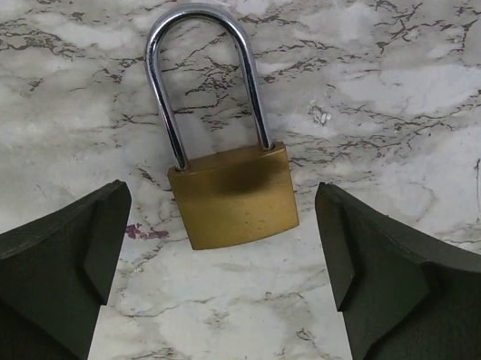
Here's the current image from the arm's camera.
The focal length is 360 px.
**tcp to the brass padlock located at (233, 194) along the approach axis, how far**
0.4 in or so.

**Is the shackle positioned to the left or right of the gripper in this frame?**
Pretty sure it's left.

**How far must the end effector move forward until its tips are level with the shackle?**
Roughly 2.3 in.

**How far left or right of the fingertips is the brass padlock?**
Maybe 0.2 in to the right.

